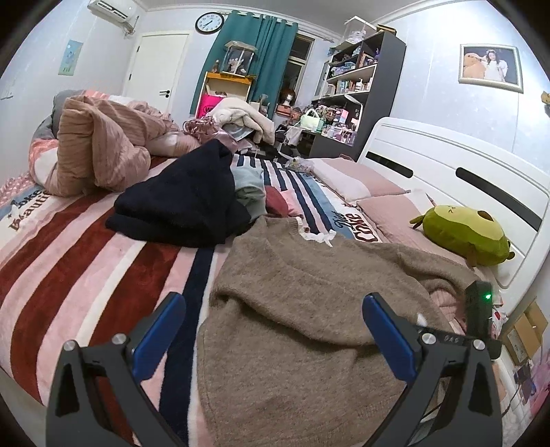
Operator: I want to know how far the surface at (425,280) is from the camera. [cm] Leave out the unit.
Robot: 43.9
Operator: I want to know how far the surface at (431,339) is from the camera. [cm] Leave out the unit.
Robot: 6.3
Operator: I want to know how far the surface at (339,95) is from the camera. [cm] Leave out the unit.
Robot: 182.0
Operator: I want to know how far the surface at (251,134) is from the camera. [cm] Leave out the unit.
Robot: 180.5
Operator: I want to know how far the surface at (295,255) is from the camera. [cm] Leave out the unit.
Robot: 43.4
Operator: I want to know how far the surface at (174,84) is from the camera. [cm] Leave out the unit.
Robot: 220.5
